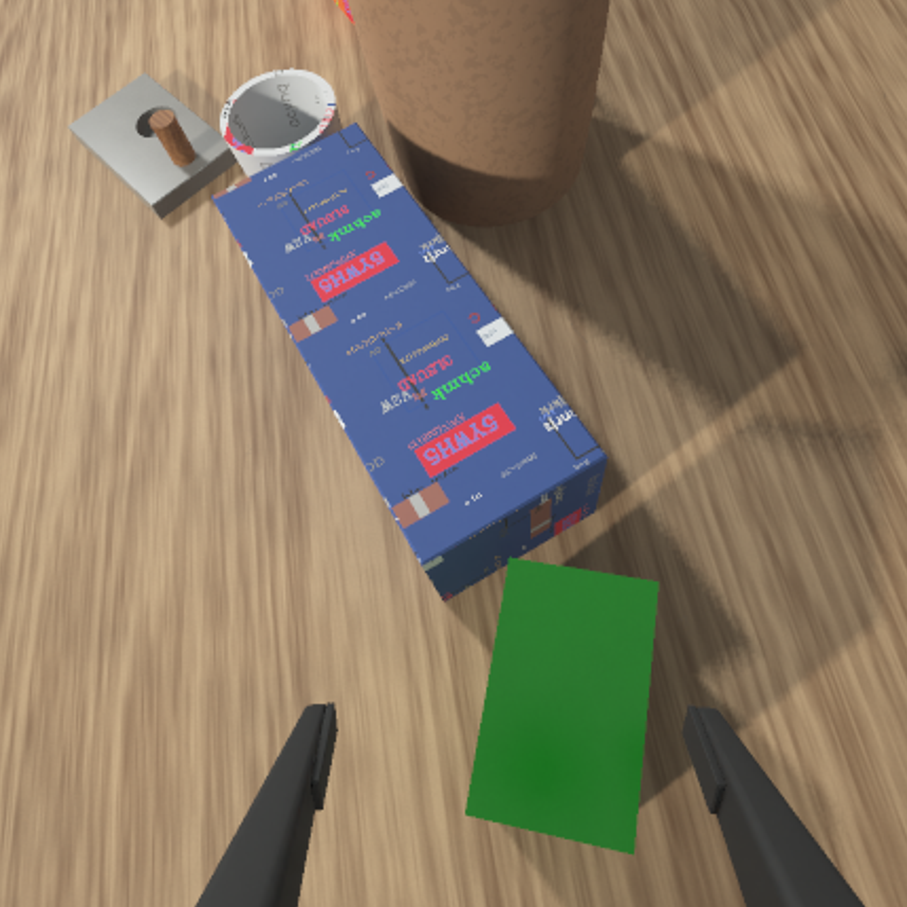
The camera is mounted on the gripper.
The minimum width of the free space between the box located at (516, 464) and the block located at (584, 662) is 1.2 cm.
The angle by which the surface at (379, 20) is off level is 88°.
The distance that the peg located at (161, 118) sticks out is 2.2 cm.
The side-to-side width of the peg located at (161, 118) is 1.2 cm.
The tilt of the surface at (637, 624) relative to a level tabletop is 0°.
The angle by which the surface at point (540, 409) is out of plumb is 90°.
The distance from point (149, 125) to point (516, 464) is 28.5 cm.
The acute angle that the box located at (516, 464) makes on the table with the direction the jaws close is 60°.
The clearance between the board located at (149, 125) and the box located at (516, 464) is 6.6 cm.
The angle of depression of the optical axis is 65°.
